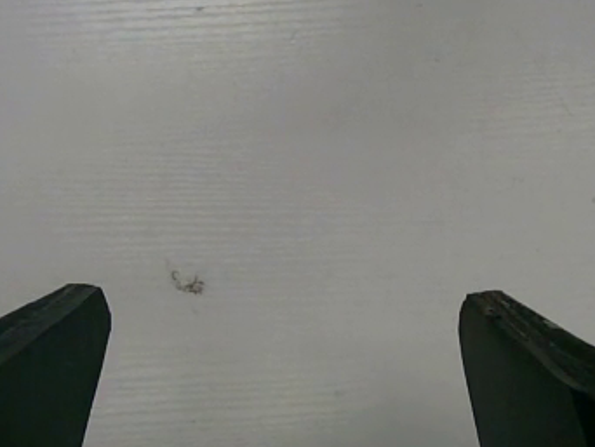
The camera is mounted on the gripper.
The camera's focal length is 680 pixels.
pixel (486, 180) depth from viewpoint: 324mm
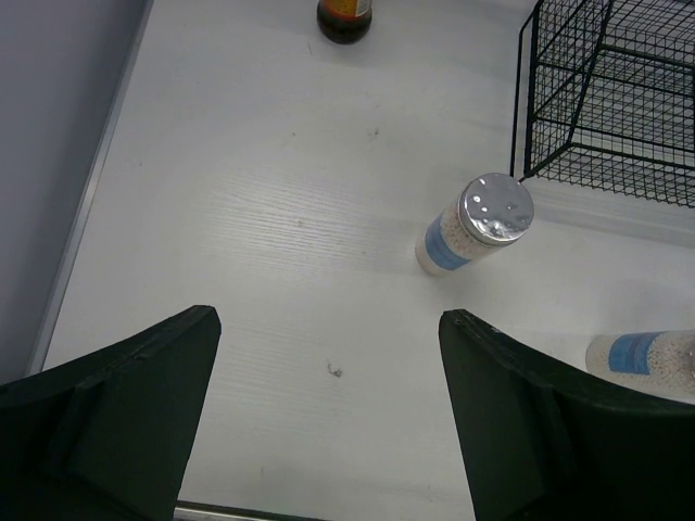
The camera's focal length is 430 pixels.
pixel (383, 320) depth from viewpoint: 448mm
